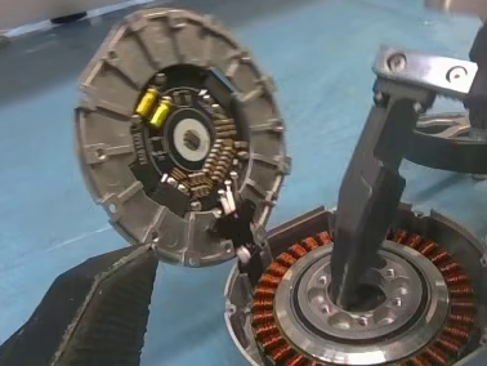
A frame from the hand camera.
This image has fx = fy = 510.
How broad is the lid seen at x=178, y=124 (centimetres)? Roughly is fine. 9cm
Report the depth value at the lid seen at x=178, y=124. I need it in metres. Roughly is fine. 0.18m
